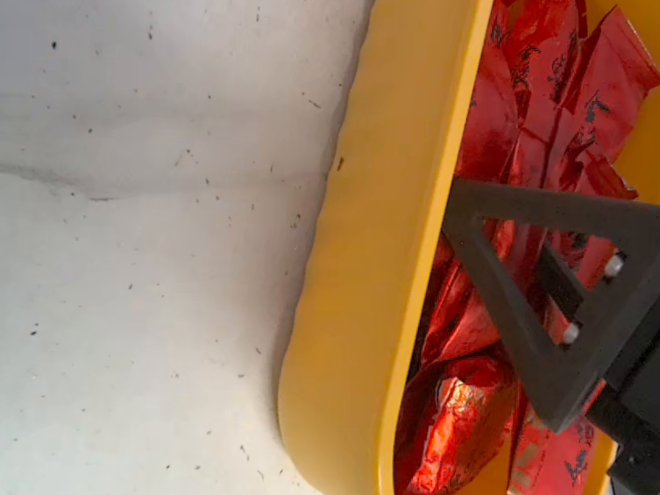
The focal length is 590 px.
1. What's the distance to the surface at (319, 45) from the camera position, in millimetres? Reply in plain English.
Measured from the camera, the surface at (319, 45) is 218 mm away.
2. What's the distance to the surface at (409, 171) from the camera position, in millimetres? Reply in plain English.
Measured from the camera, the surface at (409, 171) is 176 mm away.
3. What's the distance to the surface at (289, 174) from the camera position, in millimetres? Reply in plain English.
Measured from the camera, the surface at (289, 174) is 211 mm away.
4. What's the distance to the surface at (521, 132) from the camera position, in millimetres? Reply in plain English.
Measured from the camera, the surface at (521, 132) is 236 mm away.
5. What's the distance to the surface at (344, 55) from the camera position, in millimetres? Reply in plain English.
Measured from the camera, the surface at (344, 55) is 226 mm away.
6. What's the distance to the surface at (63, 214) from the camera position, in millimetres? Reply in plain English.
Measured from the camera, the surface at (63, 214) is 162 mm away.
